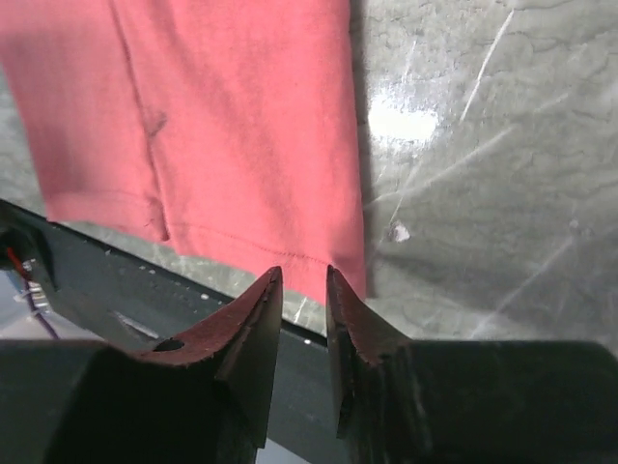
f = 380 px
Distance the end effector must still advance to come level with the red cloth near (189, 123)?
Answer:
7.2cm
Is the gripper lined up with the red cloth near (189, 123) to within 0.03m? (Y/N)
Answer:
N
